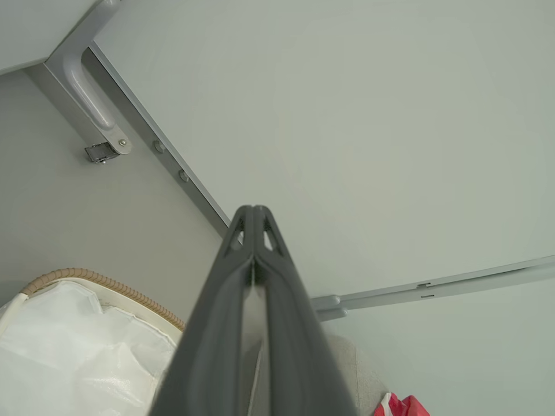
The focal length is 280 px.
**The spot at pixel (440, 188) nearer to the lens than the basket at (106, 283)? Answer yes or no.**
No.

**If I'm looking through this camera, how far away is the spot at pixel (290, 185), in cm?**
68.2

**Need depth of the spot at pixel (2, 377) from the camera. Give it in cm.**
28.1

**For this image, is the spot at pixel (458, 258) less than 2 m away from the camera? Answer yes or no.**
Yes.

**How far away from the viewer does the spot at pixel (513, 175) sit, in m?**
0.597

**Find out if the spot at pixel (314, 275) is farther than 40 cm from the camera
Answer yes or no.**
Yes.

